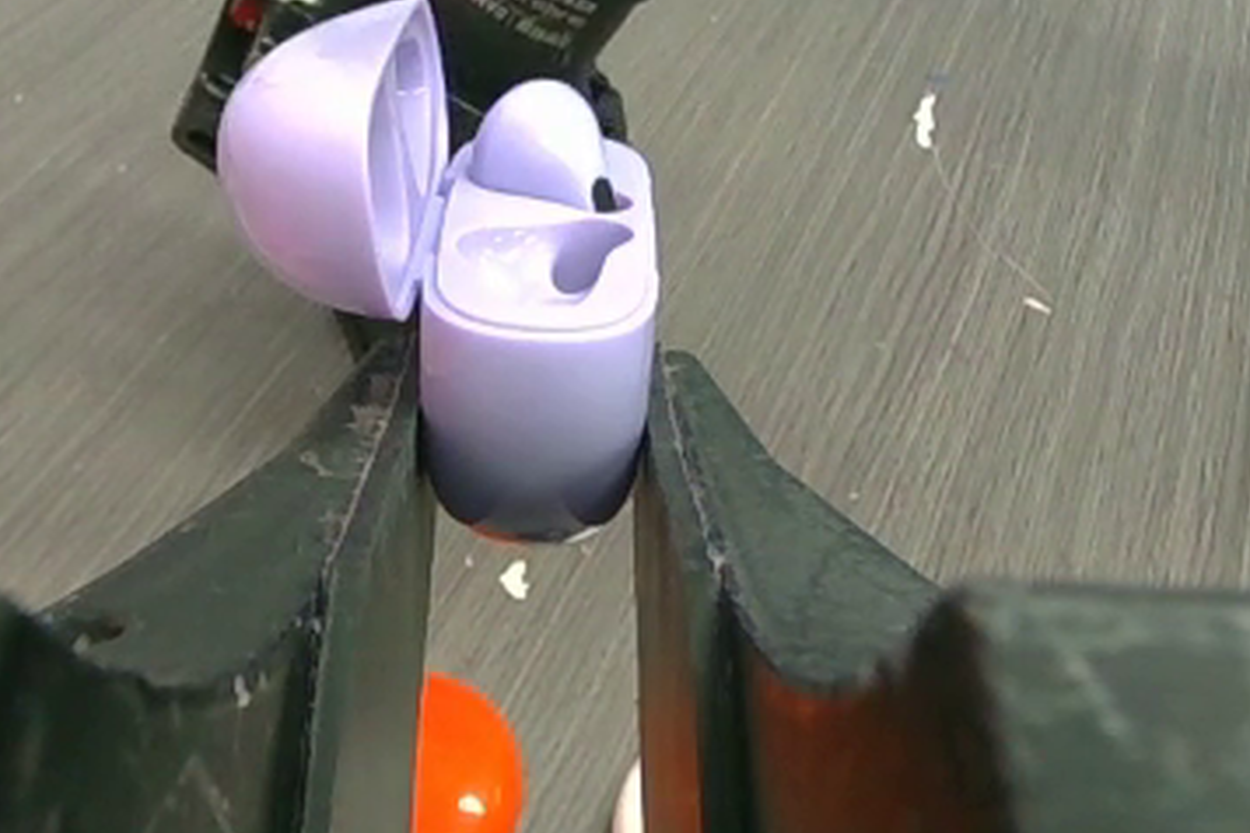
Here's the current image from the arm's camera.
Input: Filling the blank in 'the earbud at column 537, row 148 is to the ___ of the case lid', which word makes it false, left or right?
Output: left
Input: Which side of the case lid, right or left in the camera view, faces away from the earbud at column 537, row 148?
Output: left
